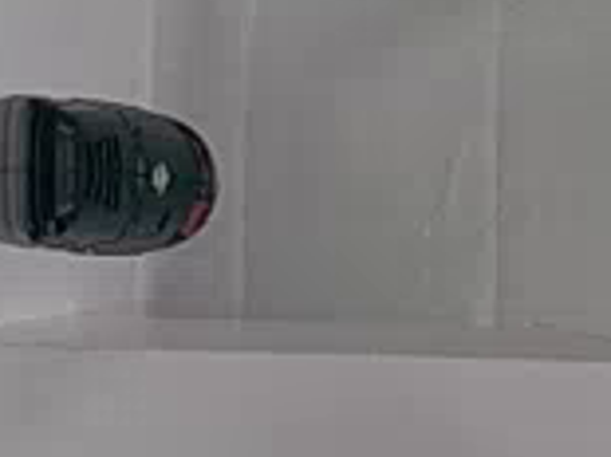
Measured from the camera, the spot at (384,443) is 393 mm away.
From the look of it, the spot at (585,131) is 977 mm from the camera.
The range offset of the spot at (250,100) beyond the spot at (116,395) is 587 mm.
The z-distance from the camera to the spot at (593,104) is 980 mm.
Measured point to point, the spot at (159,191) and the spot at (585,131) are 798 mm apart.
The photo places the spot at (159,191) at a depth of 267 mm.
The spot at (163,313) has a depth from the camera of 965 mm.
